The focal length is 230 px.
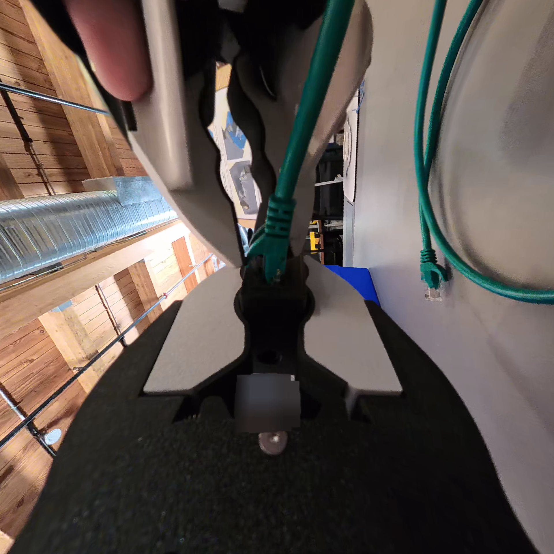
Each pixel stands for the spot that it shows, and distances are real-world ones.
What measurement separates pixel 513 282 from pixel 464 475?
11.2 cm

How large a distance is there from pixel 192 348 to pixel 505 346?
0.510ft

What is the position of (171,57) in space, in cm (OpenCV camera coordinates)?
(-2.7, -5.5, 5.9)

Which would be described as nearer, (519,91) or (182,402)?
(182,402)

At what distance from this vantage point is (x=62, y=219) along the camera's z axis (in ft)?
5.722

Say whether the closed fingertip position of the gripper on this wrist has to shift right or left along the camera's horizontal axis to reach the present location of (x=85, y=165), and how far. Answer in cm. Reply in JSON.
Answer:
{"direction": "left", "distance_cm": 234.5}

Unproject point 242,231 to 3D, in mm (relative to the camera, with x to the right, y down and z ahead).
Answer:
(-466, -615, 3143)

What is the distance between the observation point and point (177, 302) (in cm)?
9.2

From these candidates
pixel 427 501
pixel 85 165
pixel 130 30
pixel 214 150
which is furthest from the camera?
pixel 85 165

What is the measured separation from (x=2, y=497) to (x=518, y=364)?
141.47 inches

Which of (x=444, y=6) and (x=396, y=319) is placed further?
(x=396, y=319)

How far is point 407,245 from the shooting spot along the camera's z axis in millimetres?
242

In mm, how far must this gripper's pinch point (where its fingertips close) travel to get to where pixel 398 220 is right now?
192

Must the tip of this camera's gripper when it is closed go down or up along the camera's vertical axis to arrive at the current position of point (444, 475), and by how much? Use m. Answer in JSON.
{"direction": "down", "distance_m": 0.047}

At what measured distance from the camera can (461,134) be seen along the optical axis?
149 millimetres

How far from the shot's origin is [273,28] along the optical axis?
8.4 centimetres

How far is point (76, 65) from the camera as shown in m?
2.431

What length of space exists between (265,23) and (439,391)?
0.441 ft

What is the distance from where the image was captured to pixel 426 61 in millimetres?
168

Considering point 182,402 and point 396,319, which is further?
point 396,319

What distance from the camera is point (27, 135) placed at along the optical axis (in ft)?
7.274

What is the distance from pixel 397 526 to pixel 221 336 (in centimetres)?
5.9

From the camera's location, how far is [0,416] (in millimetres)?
1989

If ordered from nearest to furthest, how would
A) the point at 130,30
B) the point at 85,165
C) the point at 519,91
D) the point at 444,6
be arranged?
the point at 130,30
the point at 519,91
the point at 444,6
the point at 85,165

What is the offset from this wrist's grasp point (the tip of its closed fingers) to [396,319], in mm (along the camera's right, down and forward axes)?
(147, 62, 142)

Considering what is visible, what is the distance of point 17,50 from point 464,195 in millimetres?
3941

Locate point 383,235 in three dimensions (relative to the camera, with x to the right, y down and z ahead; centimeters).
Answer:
(14.6, -5.7, 32.1)
